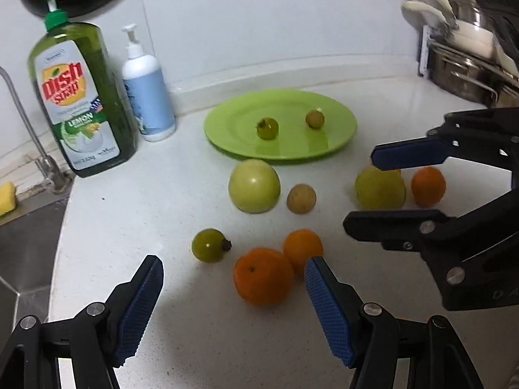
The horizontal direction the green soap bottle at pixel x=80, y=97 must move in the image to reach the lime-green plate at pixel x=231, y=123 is right.
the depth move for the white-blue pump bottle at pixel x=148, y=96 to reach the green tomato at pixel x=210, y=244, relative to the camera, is closer
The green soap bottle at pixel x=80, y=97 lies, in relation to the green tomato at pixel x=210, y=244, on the left side of it in the image.
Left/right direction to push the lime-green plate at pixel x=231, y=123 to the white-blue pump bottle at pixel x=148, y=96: left.
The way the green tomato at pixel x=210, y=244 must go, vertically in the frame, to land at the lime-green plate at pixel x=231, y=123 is up.
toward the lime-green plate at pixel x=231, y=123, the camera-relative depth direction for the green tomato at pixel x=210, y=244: farther
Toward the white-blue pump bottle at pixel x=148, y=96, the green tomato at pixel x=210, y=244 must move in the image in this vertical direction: up.
